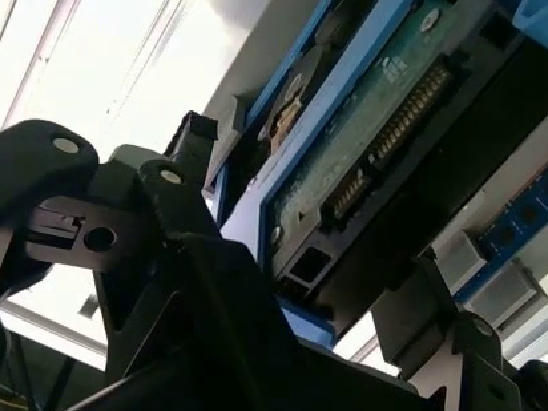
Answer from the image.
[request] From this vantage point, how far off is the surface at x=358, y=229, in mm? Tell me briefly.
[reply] From the lens, the surface at x=358, y=229 is about 105 mm away.
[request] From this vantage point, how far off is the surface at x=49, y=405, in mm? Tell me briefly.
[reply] From the lens, the surface at x=49, y=405 is about 1170 mm away.
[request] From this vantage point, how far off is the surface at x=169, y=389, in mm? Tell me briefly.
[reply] From the lens, the surface at x=169, y=389 is about 71 mm away.
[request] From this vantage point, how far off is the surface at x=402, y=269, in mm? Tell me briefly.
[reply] From the lens, the surface at x=402, y=269 is about 110 mm away.
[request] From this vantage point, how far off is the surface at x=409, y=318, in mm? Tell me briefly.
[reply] From the lens, the surface at x=409, y=318 is about 123 mm away.
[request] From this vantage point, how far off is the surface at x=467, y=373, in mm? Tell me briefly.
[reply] From the lens, the surface at x=467, y=373 is about 94 mm away.
